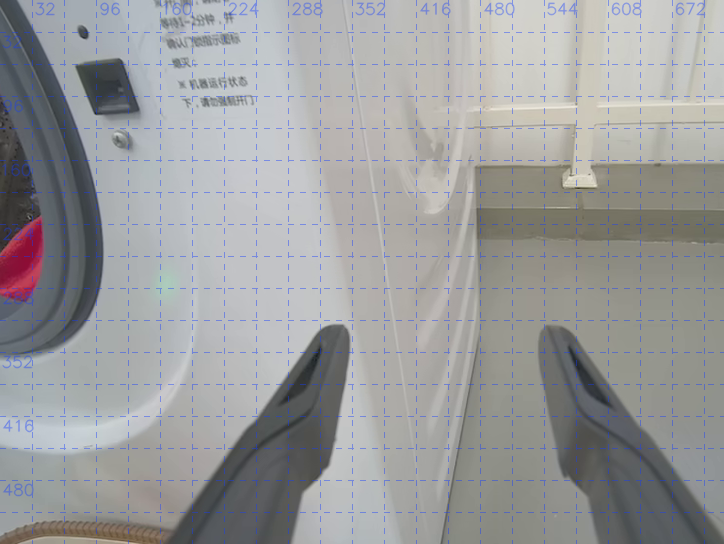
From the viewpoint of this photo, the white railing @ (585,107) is 100 centimetres away.
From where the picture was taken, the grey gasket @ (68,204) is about 27 centimetres away.
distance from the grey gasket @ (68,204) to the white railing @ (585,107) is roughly 101 centimetres
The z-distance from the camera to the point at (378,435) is 27 centimetres.
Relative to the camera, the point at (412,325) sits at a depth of 34 centimetres.
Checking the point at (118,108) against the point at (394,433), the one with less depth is the point at (118,108).
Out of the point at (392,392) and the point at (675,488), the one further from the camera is the point at (392,392).
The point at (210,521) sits 7 centimetres from the camera.
